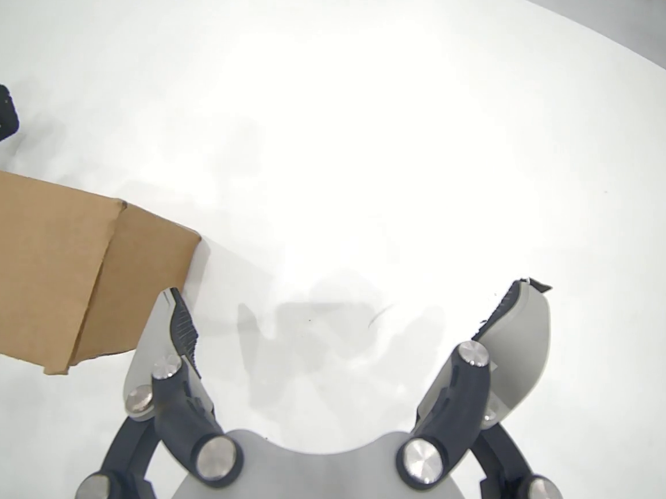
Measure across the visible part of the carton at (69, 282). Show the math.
Physical span ≈ 8.3 cm
Opposite edges: (47, 374), (92, 193)
Span in pixels = √((92 − 47)² + (374 − 193)²) = 187 px
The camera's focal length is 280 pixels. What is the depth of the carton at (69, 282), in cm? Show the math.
Depth = focal length × physical span / span in pixels = 280 × 8.3 / 187 = 12.4 cm
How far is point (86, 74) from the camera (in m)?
0.216
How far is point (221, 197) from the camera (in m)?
0.203
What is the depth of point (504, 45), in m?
0.208
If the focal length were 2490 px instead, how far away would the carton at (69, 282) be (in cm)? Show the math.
Depth = focal length × physical span / span in pixels = 2490 × 8.3 / 187 = 110.5 cm
